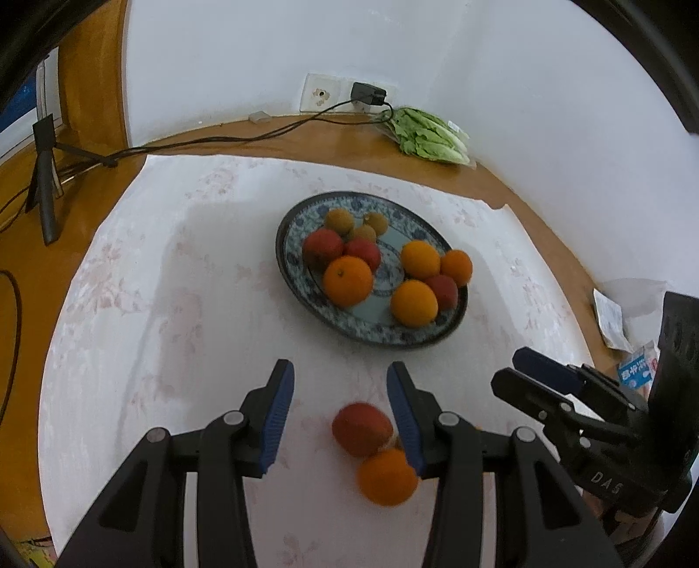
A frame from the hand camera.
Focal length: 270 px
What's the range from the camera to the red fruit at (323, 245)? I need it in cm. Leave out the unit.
19.3

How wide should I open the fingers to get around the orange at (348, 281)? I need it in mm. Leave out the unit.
35

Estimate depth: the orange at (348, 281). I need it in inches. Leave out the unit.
7.0

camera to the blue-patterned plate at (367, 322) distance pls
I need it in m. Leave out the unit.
0.196

